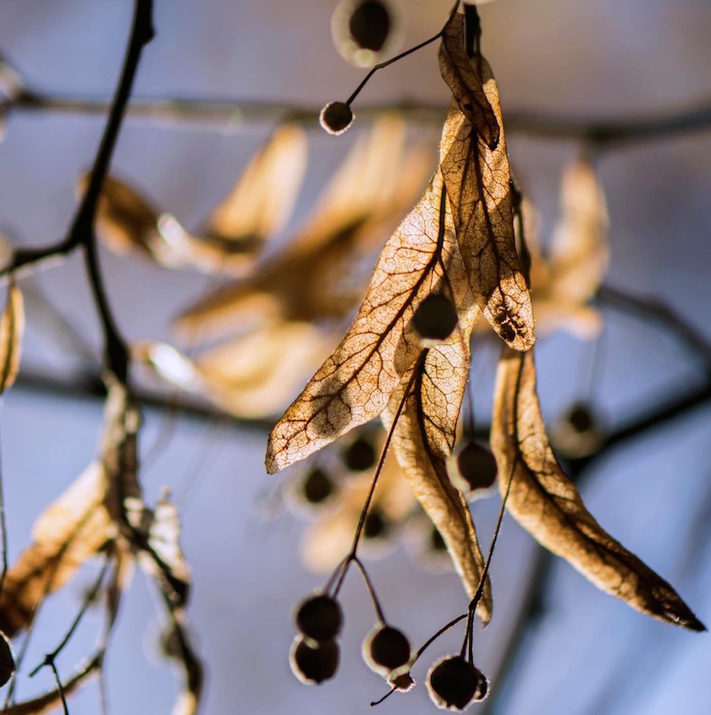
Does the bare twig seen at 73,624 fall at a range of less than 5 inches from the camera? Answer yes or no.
No
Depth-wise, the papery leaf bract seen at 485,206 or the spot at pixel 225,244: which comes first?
The papery leaf bract seen at 485,206
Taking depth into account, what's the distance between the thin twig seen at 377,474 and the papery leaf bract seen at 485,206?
1.7 inches
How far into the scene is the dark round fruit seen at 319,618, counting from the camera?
8.9 inches
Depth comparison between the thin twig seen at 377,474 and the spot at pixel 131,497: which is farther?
The spot at pixel 131,497
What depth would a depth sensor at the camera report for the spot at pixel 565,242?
13.2 inches
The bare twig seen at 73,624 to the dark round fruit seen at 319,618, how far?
1.8 inches
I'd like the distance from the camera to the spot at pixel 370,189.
13.2 inches
